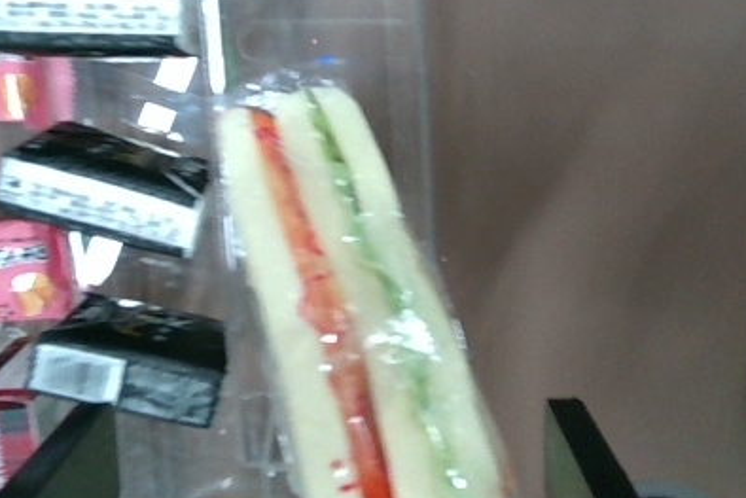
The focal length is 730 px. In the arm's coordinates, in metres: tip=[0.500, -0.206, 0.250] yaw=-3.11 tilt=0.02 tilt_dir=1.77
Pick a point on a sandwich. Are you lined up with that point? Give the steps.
Sandwich: at (358, 347)
Spot straight below the gripper: (347, 331)
Error right in the image ≈ 0.003 m
Error up in the image ≈ -0.004 m
Image right, in the arm's axes = (cos(yaw), sin(yaw)) = (cos(-3.11), sin(-3.11)) = (-1.000, -0.032)
Image up, in the arm's axes = (-sin(yaw), cos(yaw)) = (0.032, -1.000)
Move = error right * image right + error up * image up = 0.003 * (-1.000, -0.032) + (-0.004) * (0.032, -1.000) = (-0.003, 0.004) m
Goal = tip + move = (0.500, -0.206) + (-0.003, 0.004) = (0.497, -0.202) m
Length of the move = sqrt((-0.003)^2 + 0.004^2) = 0.005 m
Lined up (within 0.02 m)? 0.005 < 0.02, so yes
